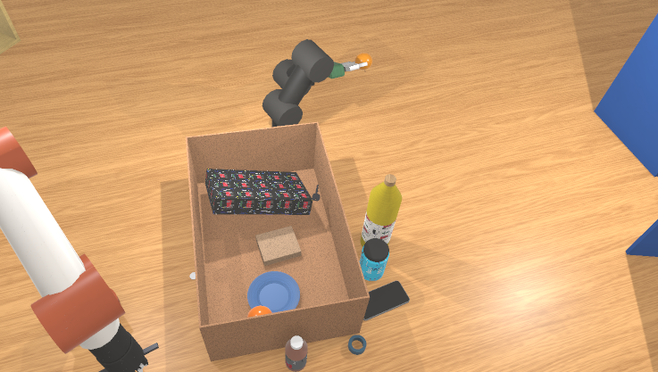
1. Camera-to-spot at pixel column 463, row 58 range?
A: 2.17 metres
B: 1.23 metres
A
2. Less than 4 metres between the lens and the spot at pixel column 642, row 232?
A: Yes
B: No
A
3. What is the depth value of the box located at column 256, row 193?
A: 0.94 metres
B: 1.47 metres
B
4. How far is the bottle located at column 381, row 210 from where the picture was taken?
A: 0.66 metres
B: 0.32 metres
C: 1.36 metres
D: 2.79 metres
C
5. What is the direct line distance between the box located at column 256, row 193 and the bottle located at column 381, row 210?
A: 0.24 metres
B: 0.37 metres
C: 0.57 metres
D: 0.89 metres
B
